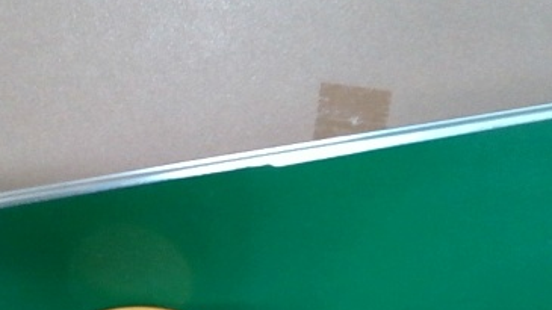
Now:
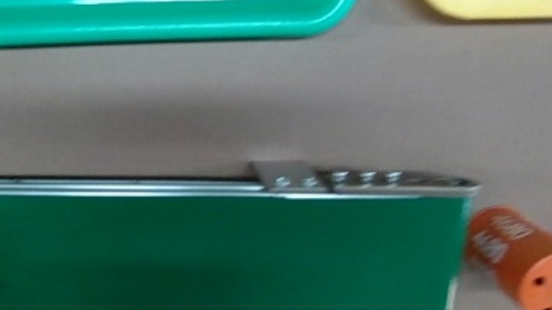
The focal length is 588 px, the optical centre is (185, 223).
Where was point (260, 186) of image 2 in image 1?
out of view
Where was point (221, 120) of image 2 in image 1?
out of view
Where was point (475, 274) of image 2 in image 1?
out of view
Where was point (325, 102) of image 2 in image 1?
out of view
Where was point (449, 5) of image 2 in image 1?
out of view
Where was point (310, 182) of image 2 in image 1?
out of view
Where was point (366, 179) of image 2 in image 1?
out of view
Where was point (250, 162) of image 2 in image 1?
out of view
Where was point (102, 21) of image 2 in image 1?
out of view
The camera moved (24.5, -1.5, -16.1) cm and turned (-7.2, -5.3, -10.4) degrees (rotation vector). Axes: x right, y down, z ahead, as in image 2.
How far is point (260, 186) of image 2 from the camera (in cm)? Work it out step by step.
Match in image 1: out of view, so can't triangulate
Estimated depth ≈ 32.1 cm
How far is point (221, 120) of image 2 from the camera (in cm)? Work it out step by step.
Match in image 1: out of view, so can't triangulate
Estimated depth ≈ 36.6 cm
